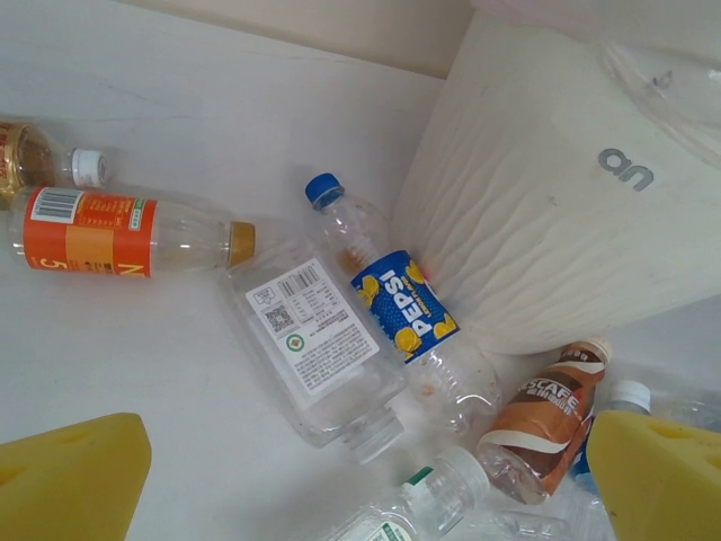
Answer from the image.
The spot at (136, 234) is at a depth of 30.1cm.
The spot at (426, 240) has a depth from the camera of 34.0cm.
In this image, the depth of the spot at (407, 510) is roughly 27.5cm.
Of the spot at (692, 515) and the spot at (488, 466), the one with the larger depth is the spot at (488, 466).
The z-distance from the camera to the spot at (699, 25) is 14.8cm.
The photo places the spot at (590, 50) at a depth of 17.3cm.
